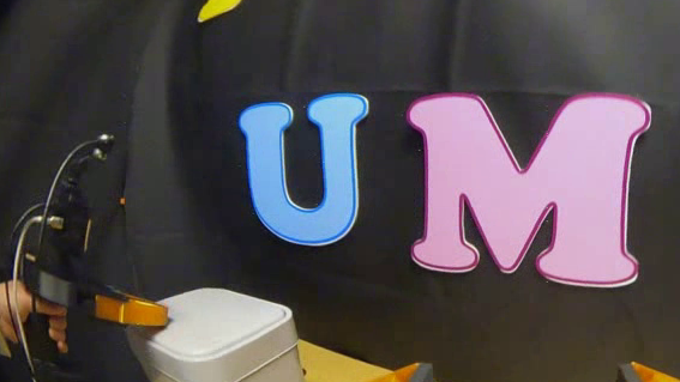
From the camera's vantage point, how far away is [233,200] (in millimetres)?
836

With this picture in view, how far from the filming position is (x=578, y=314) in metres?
0.451

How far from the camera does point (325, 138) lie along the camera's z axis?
66.7 cm

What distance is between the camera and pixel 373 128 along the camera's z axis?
0.610m

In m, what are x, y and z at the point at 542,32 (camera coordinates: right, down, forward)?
(0.251, -0.254, 0.429)

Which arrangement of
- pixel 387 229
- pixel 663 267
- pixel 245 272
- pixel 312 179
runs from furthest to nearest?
pixel 245 272, pixel 312 179, pixel 387 229, pixel 663 267

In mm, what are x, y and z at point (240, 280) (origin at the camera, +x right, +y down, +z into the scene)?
(-260, 231, 896)

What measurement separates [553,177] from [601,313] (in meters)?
0.245

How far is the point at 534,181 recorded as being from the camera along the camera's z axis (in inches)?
17.93

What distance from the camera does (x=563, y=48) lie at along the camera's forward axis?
0.414 m

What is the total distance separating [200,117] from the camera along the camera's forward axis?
84.1 cm

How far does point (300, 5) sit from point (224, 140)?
0.343 meters

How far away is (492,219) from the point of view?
503mm

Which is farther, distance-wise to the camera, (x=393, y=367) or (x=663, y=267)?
(x=393, y=367)

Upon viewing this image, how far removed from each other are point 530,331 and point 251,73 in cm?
76.4

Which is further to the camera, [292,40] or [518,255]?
[292,40]

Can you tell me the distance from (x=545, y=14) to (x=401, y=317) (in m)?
0.615

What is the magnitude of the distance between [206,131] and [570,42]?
74.1 centimetres

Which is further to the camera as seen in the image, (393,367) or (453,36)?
(393,367)

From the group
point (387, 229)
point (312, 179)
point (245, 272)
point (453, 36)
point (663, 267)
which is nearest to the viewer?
point (663, 267)

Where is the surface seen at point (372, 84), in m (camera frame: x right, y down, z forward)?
(0.042, -0.194, 0.605)

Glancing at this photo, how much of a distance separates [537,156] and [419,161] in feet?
0.594

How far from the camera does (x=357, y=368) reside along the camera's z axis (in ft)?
2.547
